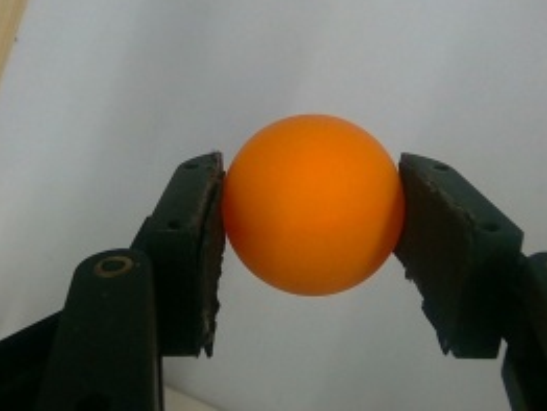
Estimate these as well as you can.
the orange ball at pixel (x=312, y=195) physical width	1.3 inches
